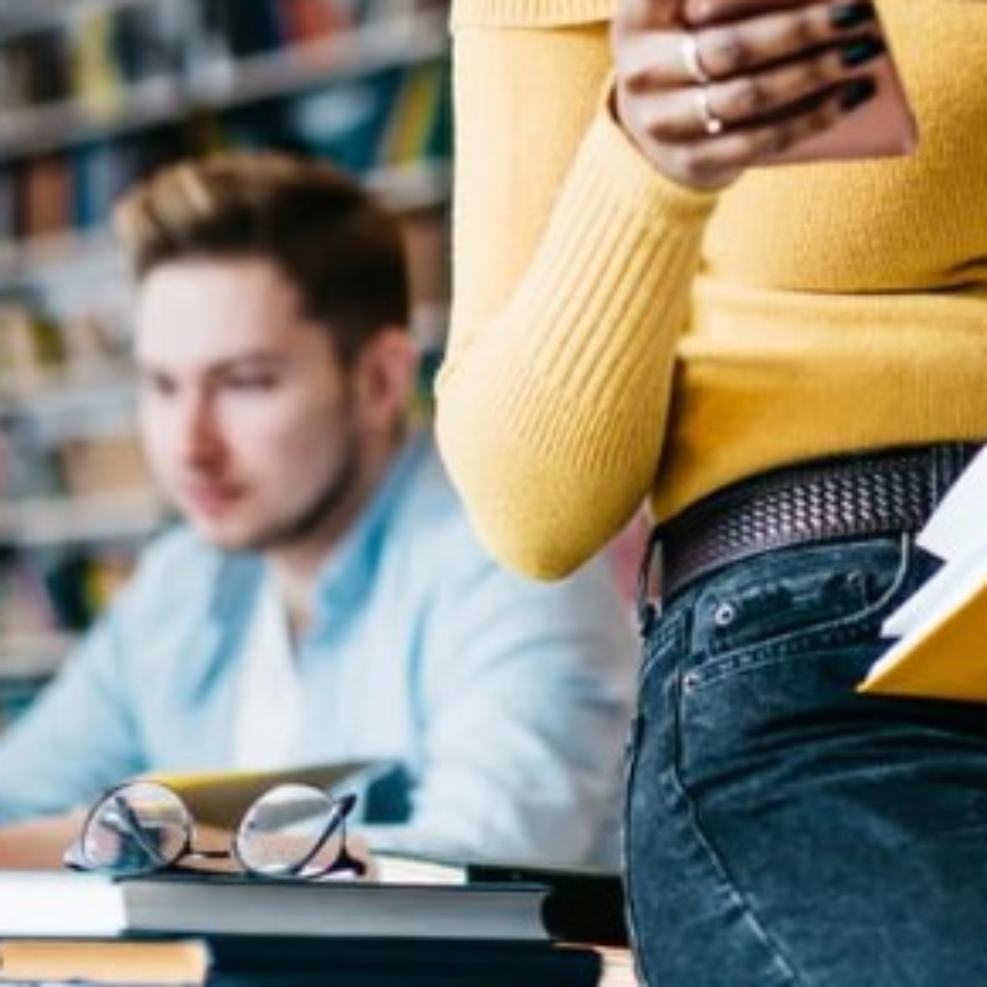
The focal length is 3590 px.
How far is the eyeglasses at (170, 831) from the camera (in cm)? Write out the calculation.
Opposite edges: (80, 827), (350, 831)
Real size ≈ 11.4 cm
Apparent size = √((350 − 80)² + (831 − 827)²) = 270 px
Depth = focal length × real size ÷ apparent size = 3590 × 11.4 ÷ 270 = 151.6 cm
